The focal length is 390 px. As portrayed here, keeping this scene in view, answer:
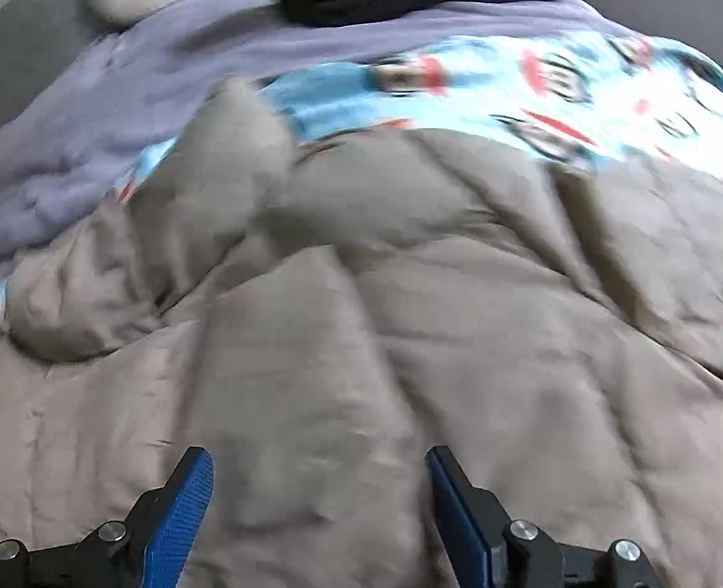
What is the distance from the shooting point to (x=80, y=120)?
472 mm

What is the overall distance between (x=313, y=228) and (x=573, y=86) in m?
0.32

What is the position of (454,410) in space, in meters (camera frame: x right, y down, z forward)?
(0.036, 0.043, 0.139)

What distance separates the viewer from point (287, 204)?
0.631ft

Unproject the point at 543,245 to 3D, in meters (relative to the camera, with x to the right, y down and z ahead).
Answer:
(0.088, -0.026, 0.172)

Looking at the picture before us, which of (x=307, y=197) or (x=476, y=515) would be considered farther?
(x=307, y=197)

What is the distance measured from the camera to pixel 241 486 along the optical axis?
0.442 ft

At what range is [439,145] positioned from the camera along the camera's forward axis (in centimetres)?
21.8

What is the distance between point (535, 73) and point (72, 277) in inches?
16.74

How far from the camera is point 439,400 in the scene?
142mm

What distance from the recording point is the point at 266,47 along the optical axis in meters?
0.41

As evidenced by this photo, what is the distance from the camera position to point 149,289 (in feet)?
0.63

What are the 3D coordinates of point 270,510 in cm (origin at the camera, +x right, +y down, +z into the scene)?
(-3.4, 8.3, 12.9)

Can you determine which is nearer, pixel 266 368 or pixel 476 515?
pixel 476 515

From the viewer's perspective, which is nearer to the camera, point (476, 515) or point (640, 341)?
point (476, 515)

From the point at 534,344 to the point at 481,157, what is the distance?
0.392 ft

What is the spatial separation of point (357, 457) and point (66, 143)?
61.1 cm

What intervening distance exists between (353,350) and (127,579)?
0.389 ft

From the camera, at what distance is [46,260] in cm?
19.6

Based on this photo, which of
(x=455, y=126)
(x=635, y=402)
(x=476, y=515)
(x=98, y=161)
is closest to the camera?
(x=476, y=515)

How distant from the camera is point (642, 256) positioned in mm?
164

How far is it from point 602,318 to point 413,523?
0.12m

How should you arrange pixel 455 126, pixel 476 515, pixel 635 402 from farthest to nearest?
1. pixel 455 126
2. pixel 635 402
3. pixel 476 515
